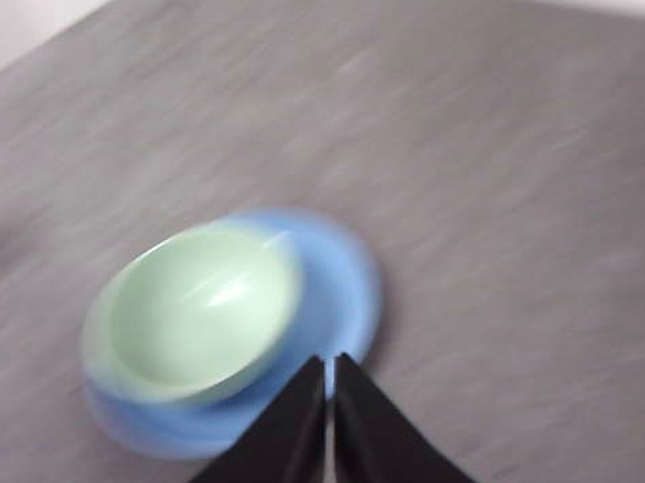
> How far away does the plate at (343, 277) sit from the point where this was shot?
A. 472 millimetres B. 233 millimetres C. 955 millimetres D. 115 millimetres
A
> How far away does the bowl at (200, 309) sit from the point where this was shot?
A. 474 millimetres B. 278 millimetres
A
> How far away does the surface at (443, 336) sit from the point where this was shot?
A. 98 millimetres B. 206 millimetres C. 432 millimetres D. 908 millimetres
C
> How far away does the surface at (446, 374) sit from the point where this was shot?
A. 1369 millimetres B. 226 millimetres C. 751 millimetres D. 412 millimetres
D
